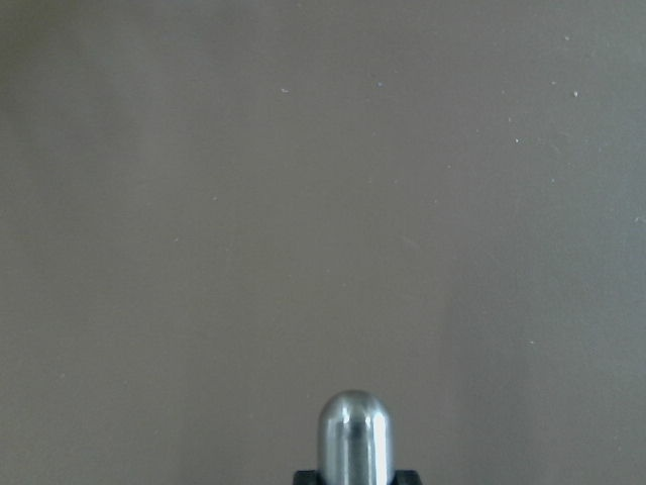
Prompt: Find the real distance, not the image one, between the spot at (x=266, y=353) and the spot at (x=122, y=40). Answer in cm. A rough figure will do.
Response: 19

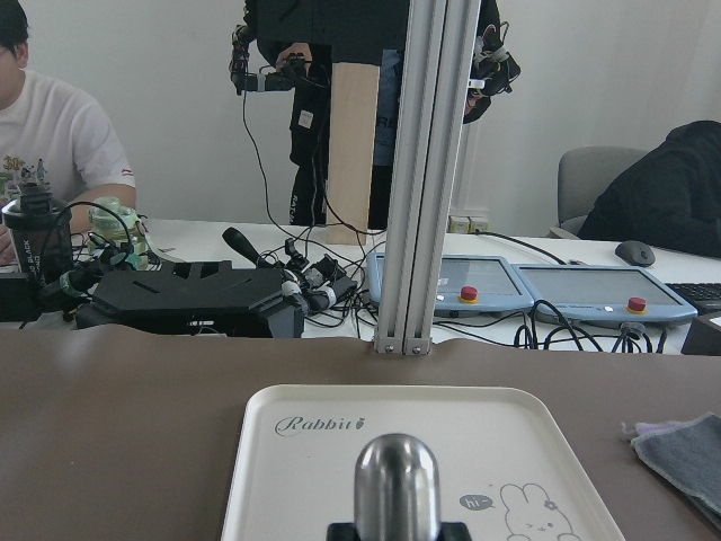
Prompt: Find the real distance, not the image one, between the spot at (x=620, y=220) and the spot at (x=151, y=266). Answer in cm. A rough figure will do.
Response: 131

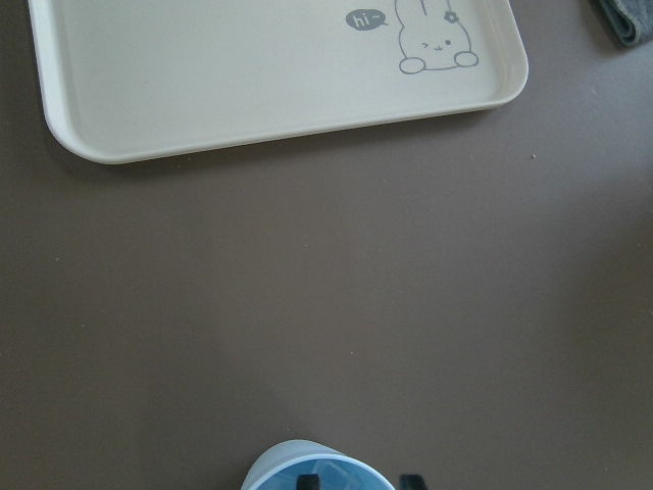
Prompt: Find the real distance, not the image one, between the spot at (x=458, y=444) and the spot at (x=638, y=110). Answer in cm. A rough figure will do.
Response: 28

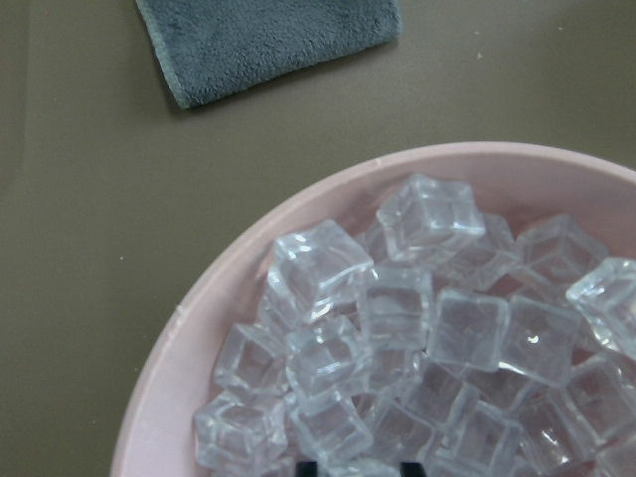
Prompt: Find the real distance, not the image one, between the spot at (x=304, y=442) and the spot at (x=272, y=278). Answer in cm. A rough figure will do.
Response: 6

